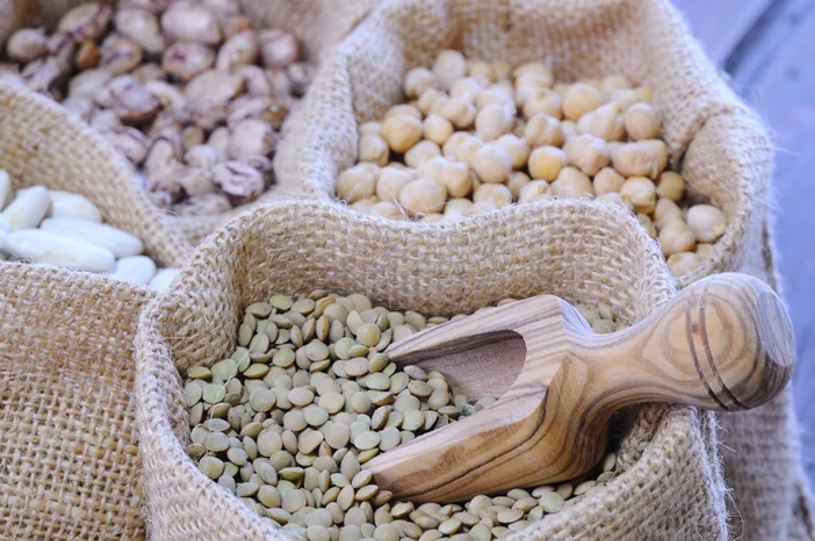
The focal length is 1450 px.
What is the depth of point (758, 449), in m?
0.37
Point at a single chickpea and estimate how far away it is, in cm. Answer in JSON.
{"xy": [641, 158], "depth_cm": 36.2}
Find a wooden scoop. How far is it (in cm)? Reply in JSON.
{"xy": [580, 384], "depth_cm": 28.4}
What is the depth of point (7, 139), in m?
0.37
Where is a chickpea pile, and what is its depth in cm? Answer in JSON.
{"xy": [524, 151], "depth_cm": 37.1}
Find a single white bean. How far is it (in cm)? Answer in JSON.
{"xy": [97, 235], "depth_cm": 35.2}
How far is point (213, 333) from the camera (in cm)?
31.2
